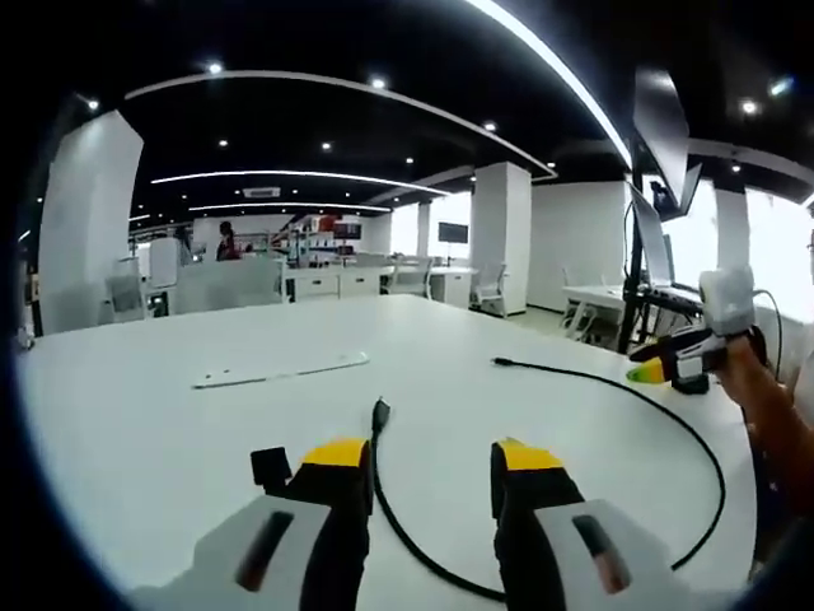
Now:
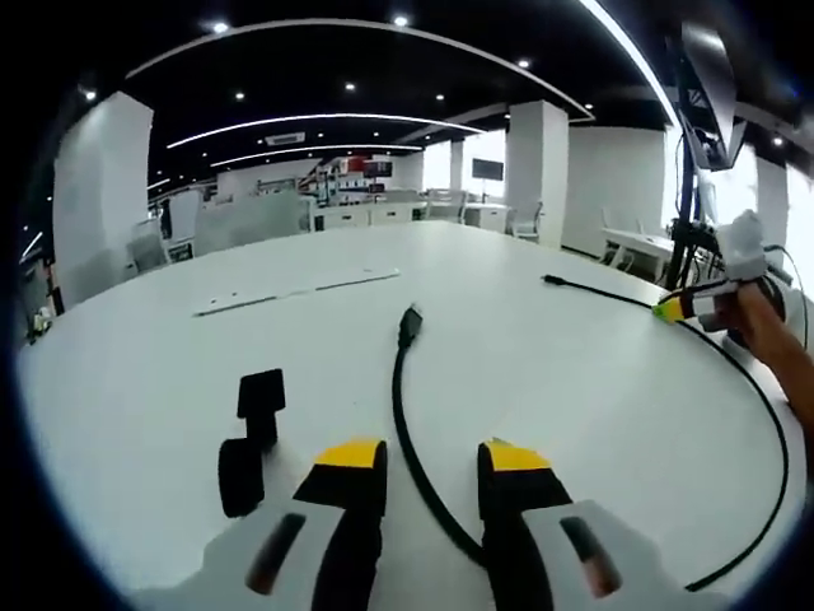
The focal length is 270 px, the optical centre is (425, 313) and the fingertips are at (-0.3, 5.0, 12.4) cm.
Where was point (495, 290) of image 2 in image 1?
[457, 376]
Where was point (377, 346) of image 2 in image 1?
[352, 430]
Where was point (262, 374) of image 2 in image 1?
[269, 451]
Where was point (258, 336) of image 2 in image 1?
[256, 417]
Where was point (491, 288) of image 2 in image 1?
[454, 373]
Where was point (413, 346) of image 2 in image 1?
[384, 430]
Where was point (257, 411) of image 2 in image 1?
[271, 480]
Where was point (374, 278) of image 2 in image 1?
[348, 364]
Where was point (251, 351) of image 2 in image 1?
[248, 432]
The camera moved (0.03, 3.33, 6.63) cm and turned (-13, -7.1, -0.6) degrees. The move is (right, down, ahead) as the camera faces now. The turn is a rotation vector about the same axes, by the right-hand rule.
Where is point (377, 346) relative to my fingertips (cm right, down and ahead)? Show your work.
Same point in image 1: (352, 430)
Lens distortion: too large to triangulate
Estimated depth ≈ 21.2 cm
Right of the camera = (x − centre x) × depth / focal length = (377 − 425) × 21.2 / 270 = -3.8 cm
Down from the camera = (y − centre y) × depth / focal length = (346 − 313) × 21.2 / 270 = 2.6 cm
Offset = (right, down, depth) − fingertips = (-3.8, 2.6, 21.2) − (-0.3, 5.0, 12.4) = (-3.5, -2.4, 8.8) cm
Between the fingers? no
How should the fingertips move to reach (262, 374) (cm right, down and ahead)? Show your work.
Same point in image 1: (269, 451)
Lens distortion: too large to triangulate
Estimated depth ≈ 16.8 cm
Right of the camera ≈ -11.9 cm
Down from the camera ≈ 4.5 cm
Offset = (right, down, depth) − fingertips = (-11.9, 4.5, 16.8) − (-0.3, 5.0, 12.4) = (-11.6, -0.5, 4.4) cm
Between the fingers? no
